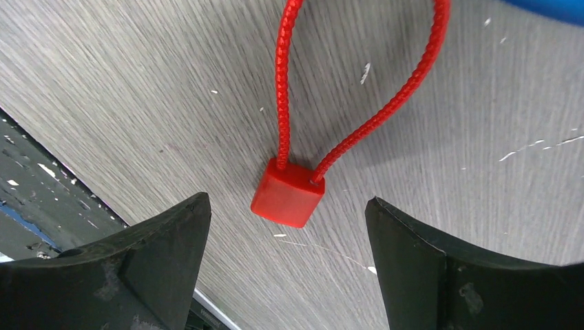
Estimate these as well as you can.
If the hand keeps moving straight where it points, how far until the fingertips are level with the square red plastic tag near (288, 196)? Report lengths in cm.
roughly 0.7 centimetres

